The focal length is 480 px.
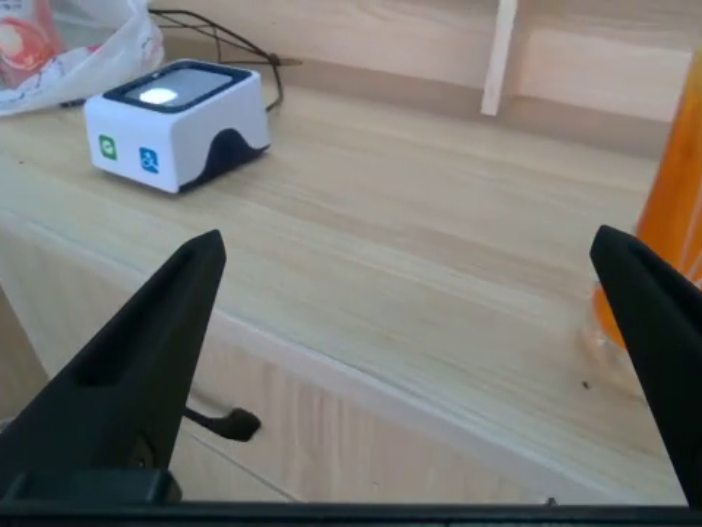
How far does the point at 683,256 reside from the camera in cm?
17.8

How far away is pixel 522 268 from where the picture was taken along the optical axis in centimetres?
30.3

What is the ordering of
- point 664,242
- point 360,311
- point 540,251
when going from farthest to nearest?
point 540,251
point 360,311
point 664,242

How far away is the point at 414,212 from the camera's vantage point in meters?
0.359

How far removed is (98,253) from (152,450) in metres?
0.277

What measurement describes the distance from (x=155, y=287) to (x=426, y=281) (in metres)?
0.214

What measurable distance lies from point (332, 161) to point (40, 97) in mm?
336

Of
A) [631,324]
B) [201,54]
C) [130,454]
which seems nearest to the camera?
[130,454]

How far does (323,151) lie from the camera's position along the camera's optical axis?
17.87 inches

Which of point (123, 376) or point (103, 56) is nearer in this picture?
point (123, 376)

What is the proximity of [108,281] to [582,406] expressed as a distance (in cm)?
28.6

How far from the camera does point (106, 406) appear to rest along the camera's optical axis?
7.3cm

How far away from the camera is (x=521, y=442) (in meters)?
0.205

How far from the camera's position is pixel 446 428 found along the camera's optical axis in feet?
0.708

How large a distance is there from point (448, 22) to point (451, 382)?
54.3 centimetres

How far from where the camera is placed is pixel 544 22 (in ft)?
1.795

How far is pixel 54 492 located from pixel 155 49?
650 mm

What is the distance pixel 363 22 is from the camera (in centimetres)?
68.7

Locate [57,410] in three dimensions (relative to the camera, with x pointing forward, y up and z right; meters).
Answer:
(0.072, -0.021, -0.042)

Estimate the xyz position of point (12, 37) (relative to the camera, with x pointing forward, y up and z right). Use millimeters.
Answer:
(525, 236, -352)

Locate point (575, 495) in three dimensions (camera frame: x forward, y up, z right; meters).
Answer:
(0.192, -0.095, 0.092)

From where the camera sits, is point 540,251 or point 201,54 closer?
point 540,251
